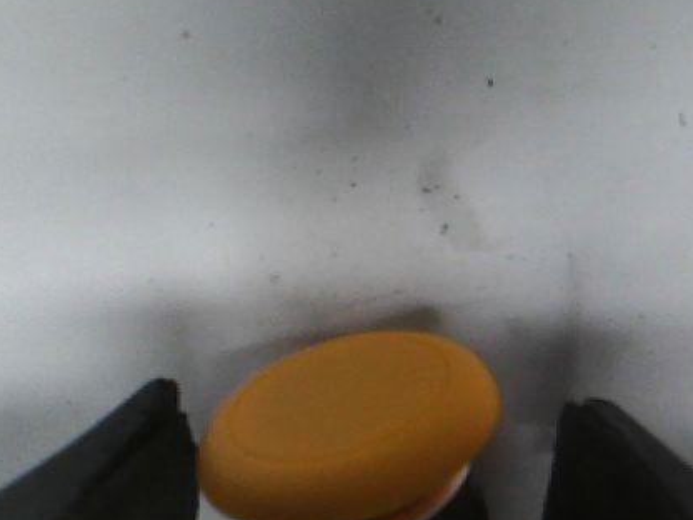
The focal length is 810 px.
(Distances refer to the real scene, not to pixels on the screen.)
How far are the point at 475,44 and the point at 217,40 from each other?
0.036m

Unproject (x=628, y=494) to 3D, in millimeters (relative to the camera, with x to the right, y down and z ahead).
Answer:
(34, 28, 96)

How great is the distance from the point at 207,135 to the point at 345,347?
0.036m

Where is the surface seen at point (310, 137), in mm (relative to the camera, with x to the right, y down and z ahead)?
(-5, -18, 119)

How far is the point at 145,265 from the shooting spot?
0.401 feet

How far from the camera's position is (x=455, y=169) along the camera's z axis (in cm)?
12.0

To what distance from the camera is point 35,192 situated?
0.120 meters

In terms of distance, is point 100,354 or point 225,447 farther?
point 100,354

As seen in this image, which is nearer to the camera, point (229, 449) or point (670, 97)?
point (229, 449)

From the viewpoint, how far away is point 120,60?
0.116 metres

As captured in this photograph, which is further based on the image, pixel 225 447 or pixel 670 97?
pixel 670 97

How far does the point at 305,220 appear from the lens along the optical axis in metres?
0.121

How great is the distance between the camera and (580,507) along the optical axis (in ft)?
0.363

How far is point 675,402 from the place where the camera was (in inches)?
5.06

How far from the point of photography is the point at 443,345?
4.28 inches

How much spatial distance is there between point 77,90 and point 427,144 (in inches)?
1.95

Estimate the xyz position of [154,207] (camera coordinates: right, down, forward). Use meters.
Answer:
(-0.028, -0.008, 0.120)

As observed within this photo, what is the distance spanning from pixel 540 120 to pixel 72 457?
0.077m

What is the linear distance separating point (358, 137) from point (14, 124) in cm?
4.8

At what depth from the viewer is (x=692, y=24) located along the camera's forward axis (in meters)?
0.116
